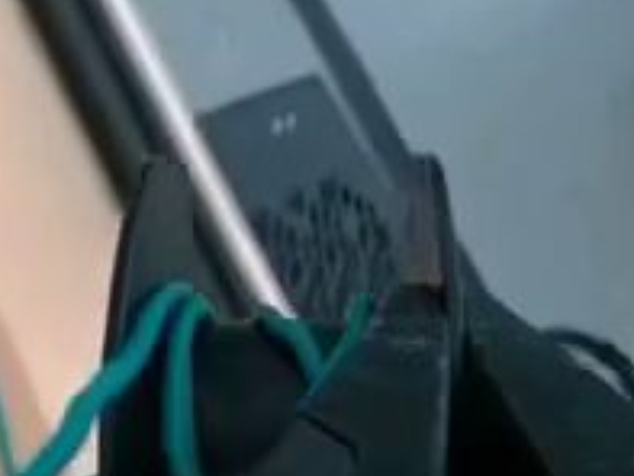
The depth at the point at column 352, row 451 is 0.07m.
Judging by eye, the point at column 584, row 422 is 0.08m from the camera.
The picture puts the point at column 539, row 287 at a depth of 1.63m.
The distance separating the point at column 539, row 287 and the point at column 574, row 59 is roughly 0.55m.
The estimated distance from the point at column 506, row 130 to the point at column 384, row 36 is 0.27m.
Comparing the point at column 506, row 130 and the point at column 426, row 300, the smaller distance from the camera belongs to the point at column 426, row 300.
The camera sees the point at column 574, row 59 at a depth of 1.95m.
The camera's distance to the point at column 384, row 36 comes out to 1.66m.
